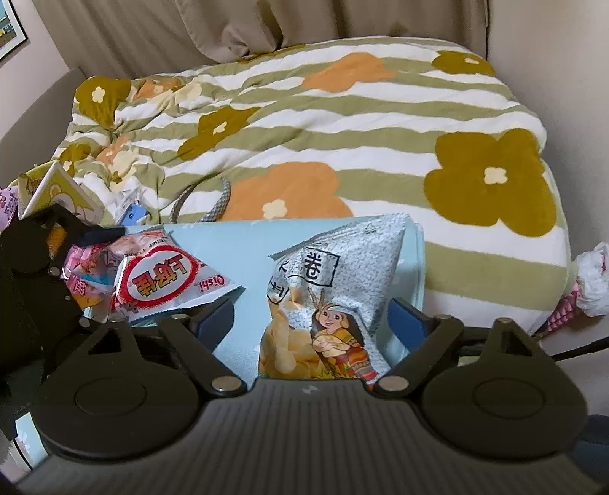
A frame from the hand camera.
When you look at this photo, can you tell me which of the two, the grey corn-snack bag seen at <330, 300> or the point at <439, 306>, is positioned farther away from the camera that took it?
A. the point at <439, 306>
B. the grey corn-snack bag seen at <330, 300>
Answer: A
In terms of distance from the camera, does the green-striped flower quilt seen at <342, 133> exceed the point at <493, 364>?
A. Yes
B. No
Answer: A
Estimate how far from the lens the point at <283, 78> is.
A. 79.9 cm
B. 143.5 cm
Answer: A
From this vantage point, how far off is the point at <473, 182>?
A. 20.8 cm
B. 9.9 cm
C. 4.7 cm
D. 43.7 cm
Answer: D
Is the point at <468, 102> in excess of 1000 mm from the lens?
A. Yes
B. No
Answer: B
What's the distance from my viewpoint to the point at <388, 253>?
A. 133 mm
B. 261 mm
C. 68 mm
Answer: A
